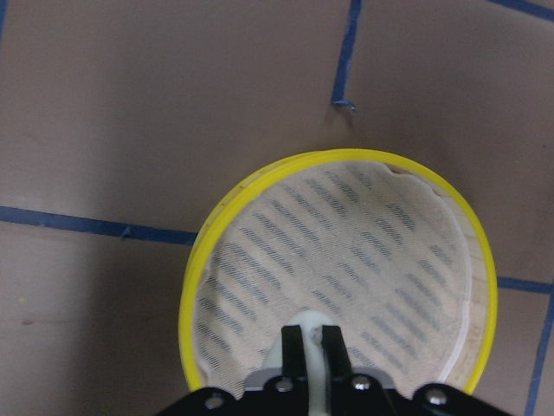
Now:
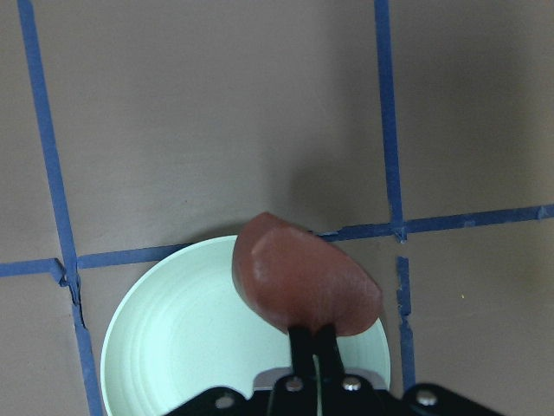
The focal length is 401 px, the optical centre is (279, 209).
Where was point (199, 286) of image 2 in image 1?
out of view
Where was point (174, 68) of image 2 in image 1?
out of view
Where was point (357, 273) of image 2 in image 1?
out of view
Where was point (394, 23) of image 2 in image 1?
out of view
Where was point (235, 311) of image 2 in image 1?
out of view
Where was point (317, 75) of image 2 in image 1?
out of view
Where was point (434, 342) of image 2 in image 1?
out of view
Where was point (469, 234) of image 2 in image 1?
[4, 234]
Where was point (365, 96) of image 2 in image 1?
out of view
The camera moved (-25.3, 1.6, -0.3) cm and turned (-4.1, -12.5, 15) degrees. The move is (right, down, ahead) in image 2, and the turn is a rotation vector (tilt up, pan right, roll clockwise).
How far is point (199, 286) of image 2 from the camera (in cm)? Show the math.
In image 1: out of view, so can't triangulate
Depth by eye ≈ 28.7 cm
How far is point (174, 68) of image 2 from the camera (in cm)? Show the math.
In image 1: out of view, so can't triangulate
Depth by eye ≈ 28.0 cm
